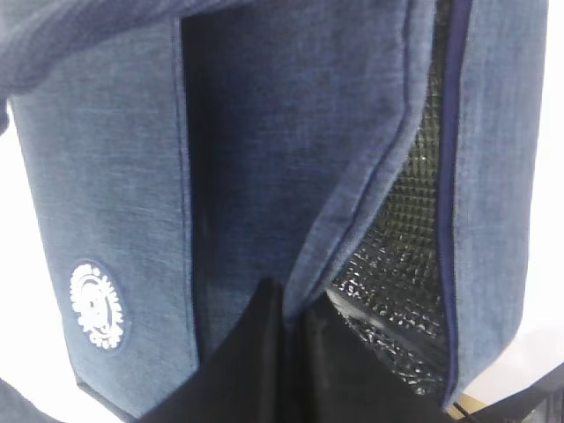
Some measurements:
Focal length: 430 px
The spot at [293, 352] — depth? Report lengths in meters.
0.096 m

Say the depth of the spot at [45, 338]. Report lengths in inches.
9.5 in

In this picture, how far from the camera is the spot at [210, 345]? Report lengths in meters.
0.126 m

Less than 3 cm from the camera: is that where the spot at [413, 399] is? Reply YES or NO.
NO

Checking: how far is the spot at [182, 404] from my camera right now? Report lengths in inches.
2.6 in

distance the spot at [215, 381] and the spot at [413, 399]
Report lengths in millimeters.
32 mm

